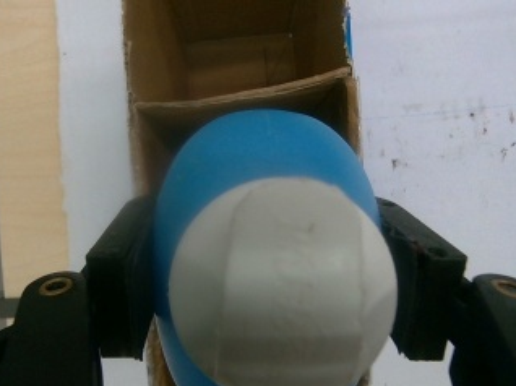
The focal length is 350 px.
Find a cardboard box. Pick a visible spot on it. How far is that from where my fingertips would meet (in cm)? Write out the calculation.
Where the fingertips would meet: pixel (254, 218), depth ≈ 11.4 cm
Cardboard box: pixel (224, 55), depth ≈ 31.4 cm
Ahead = object depth - fingertip depth = 31.4 - 11.4 = 20.0 cm
Right of the fingertips ≈ -0.9 cm
Down from the fingertips ≈ -13.2 cm
Total distance = sqrt(ahead^2 + right^2 + down^2) = sqrt(20.0^2 + (-0.9)^2 + (-13.2)^2) = 24.0 cm
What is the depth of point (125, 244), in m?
0.07
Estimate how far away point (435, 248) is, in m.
0.07
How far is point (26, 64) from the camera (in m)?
0.36
